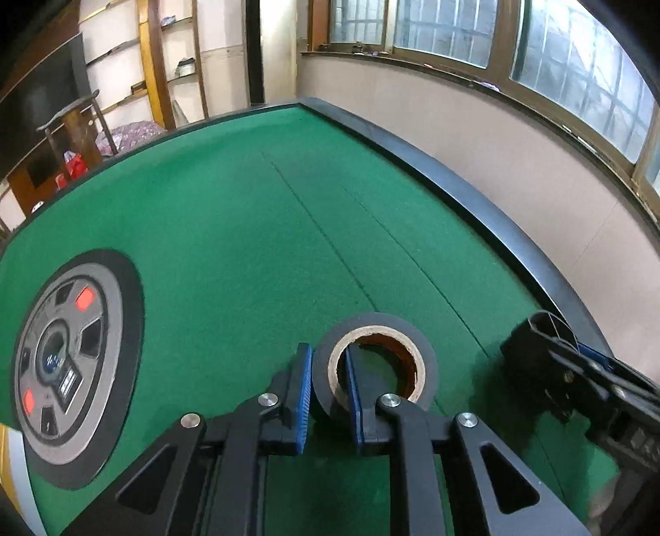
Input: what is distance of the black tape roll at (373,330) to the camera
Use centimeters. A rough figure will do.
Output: Approx. 13 cm
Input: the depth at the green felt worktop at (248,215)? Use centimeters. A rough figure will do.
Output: Approx. 21 cm
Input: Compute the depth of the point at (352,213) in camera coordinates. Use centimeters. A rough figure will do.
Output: Approx. 21 cm
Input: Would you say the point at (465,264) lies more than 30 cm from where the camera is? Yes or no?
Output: No
